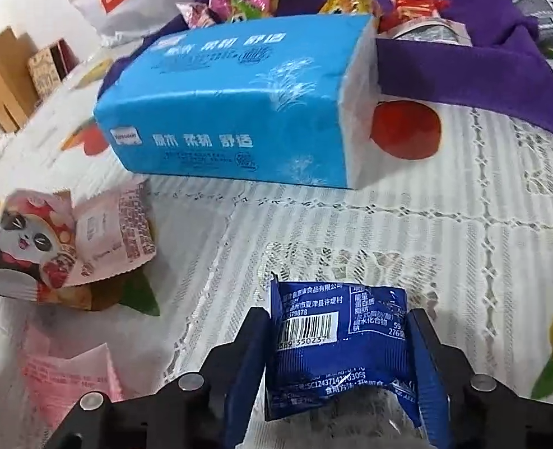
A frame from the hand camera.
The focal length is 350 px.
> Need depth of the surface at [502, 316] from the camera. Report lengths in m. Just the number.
0.108
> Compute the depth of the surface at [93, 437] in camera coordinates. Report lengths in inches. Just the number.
2.3
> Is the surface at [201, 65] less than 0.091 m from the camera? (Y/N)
N.
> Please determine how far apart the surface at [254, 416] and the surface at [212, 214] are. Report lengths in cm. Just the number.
10.2
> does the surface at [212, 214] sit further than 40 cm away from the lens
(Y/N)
N.
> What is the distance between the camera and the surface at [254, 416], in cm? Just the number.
11.4
